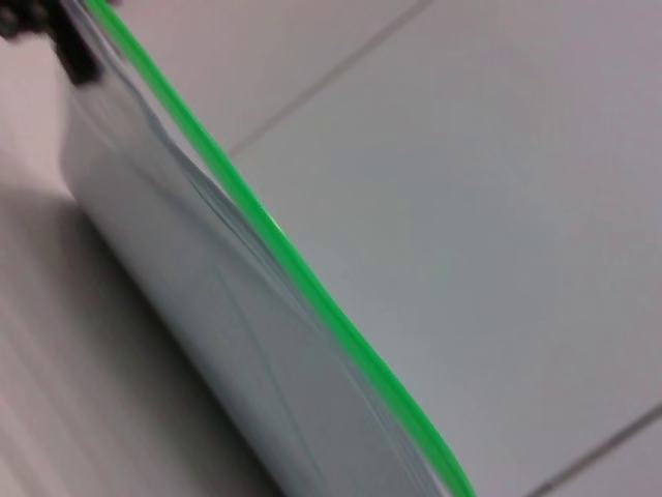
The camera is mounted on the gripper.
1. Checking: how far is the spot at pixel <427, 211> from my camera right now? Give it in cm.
49.1 centimetres
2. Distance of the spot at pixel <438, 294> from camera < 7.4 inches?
no
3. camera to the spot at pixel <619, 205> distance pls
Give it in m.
0.444 metres
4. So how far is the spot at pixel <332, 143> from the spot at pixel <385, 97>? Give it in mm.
59 millimetres
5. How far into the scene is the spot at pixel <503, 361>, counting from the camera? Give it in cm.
44.2 centimetres
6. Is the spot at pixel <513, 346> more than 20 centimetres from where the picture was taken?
yes
